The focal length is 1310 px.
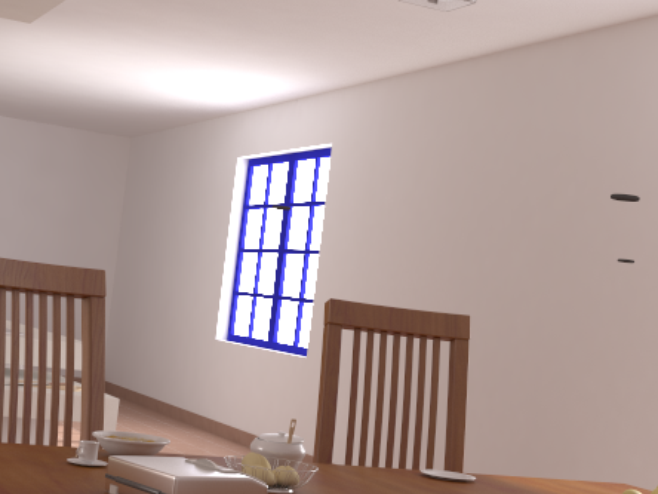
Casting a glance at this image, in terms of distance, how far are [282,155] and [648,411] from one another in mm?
4727

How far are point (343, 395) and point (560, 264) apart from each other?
2.29 metres

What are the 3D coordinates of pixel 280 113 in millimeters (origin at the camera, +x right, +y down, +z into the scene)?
(-351, -969, 9617)

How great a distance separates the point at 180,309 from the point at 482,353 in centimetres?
477

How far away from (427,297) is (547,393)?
1.31 metres

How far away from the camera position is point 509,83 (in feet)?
22.6

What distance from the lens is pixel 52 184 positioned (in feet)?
41.6

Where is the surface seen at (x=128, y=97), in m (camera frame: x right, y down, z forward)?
(-1.56, -1.16, 10.25)

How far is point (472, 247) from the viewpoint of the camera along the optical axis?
6.99 meters

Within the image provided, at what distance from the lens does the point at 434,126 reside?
7523 mm

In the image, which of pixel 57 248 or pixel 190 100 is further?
pixel 57 248

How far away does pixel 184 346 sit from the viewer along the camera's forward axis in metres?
10.8

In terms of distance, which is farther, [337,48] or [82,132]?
[82,132]

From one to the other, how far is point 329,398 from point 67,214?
10276 mm

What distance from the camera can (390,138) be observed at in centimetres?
800

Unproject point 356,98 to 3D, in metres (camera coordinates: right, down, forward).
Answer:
(0.18, -0.95, 8.50)

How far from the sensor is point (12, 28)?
7974mm

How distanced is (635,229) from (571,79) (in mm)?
955

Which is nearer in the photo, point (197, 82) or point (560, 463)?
point (560, 463)

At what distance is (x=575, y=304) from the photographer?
610 centimetres

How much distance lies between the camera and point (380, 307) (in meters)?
2.89

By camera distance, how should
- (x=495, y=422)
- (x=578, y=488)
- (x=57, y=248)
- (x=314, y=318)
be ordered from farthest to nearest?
(x=57, y=248)
(x=314, y=318)
(x=495, y=422)
(x=578, y=488)

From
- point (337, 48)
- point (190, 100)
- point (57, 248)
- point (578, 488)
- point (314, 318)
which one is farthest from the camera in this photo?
point (57, 248)
